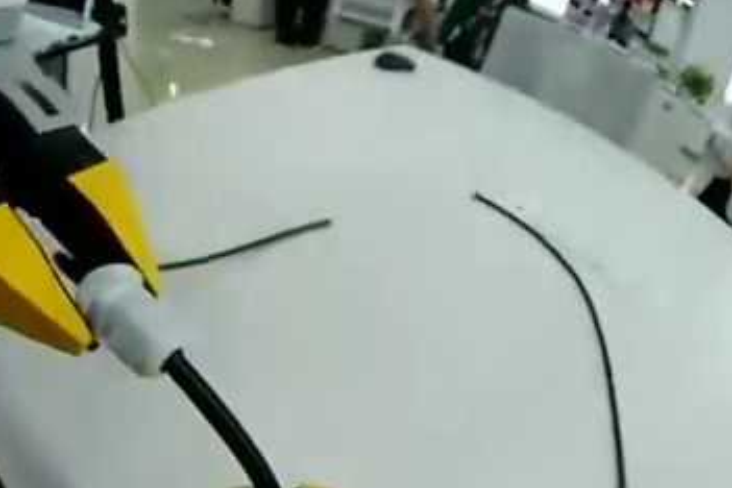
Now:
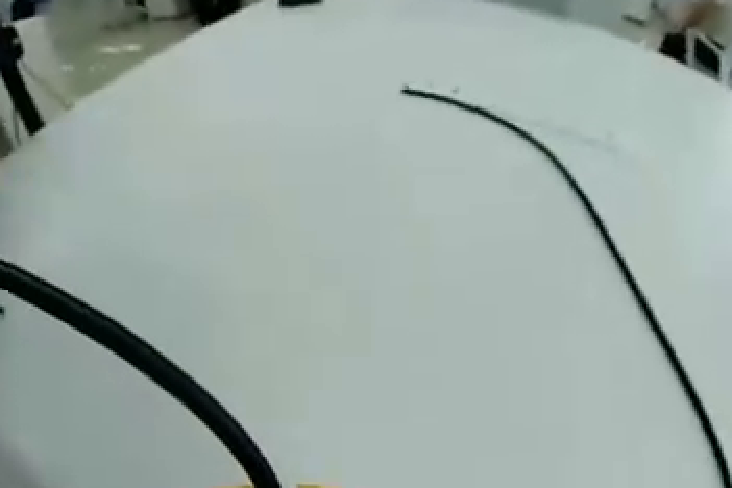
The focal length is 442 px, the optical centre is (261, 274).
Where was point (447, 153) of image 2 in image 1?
[496, 265]
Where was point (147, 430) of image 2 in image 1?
[194, 446]
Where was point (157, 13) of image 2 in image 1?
[239, 17]
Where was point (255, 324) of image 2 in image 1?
[307, 377]
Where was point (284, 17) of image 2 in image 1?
[376, 78]
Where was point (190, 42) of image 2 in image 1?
[284, 76]
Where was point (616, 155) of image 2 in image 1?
[637, 302]
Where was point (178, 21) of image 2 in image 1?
[257, 32]
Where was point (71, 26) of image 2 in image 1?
[156, 6]
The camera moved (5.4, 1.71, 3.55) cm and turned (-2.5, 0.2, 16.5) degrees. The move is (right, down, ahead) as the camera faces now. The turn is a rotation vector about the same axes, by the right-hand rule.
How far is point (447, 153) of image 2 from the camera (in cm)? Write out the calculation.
Same point in image 1: (496, 265)
Lens distortion: too large to triangulate
Estimated depth ≈ 38.0 cm
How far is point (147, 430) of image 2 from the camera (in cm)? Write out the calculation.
Same point in image 1: (194, 446)
Lens distortion: too large to triangulate
Estimated depth ≈ 24.1 cm
